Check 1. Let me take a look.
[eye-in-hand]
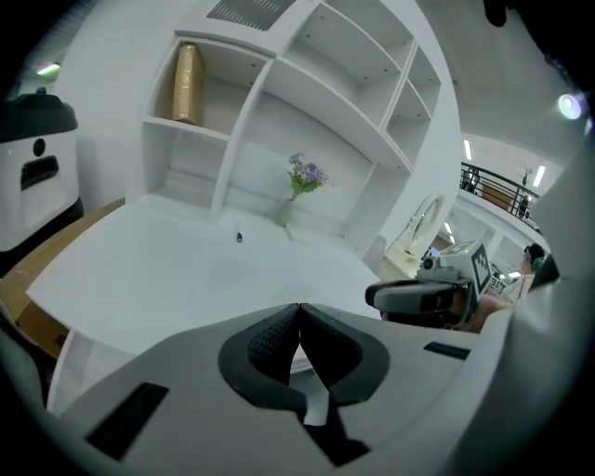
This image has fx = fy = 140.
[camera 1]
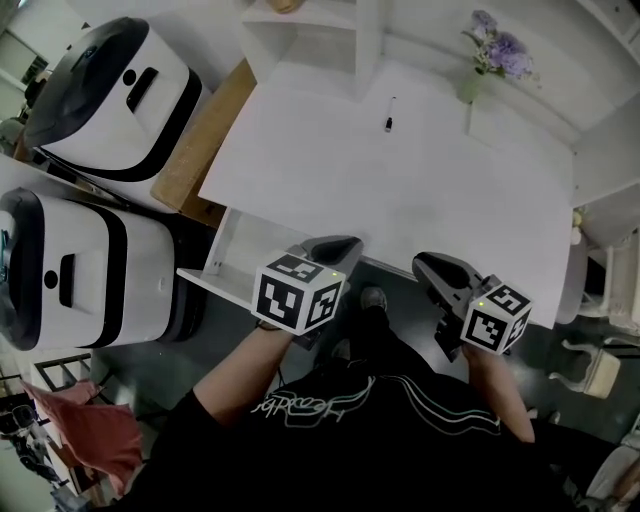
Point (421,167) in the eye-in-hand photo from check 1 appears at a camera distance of 0.895m.
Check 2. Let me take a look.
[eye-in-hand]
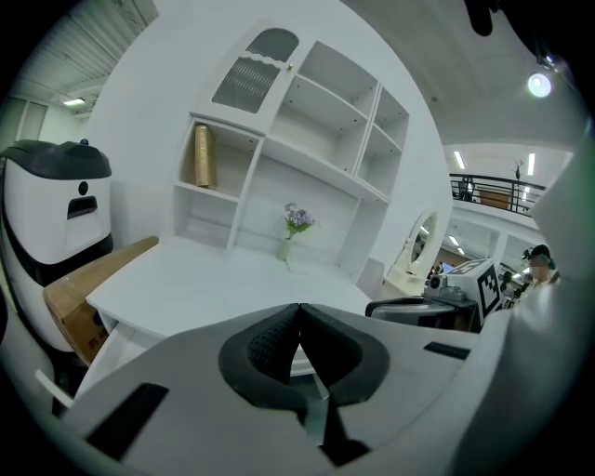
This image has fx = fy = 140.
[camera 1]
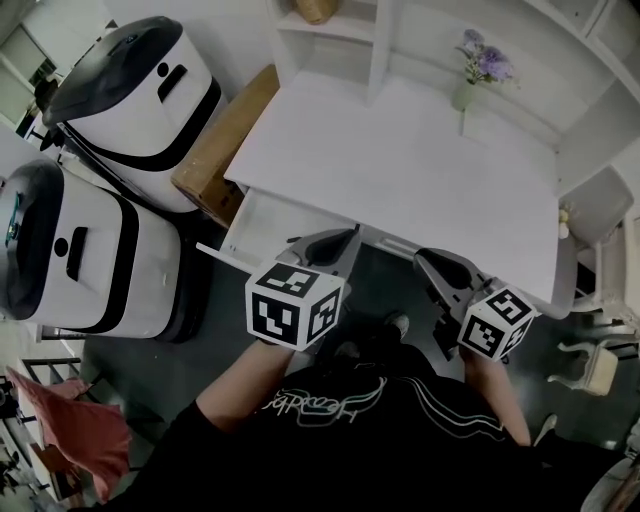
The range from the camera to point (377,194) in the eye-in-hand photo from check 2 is 0.671m.
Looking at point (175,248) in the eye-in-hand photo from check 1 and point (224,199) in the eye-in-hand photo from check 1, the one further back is point (224,199) in the eye-in-hand photo from check 1.
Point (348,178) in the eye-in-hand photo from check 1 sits 0.746m from the camera.
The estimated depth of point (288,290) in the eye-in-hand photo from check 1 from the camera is 0.322m.
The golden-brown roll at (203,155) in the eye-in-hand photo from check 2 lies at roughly 0.418m from the camera.
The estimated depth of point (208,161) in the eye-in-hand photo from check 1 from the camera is 0.489m.
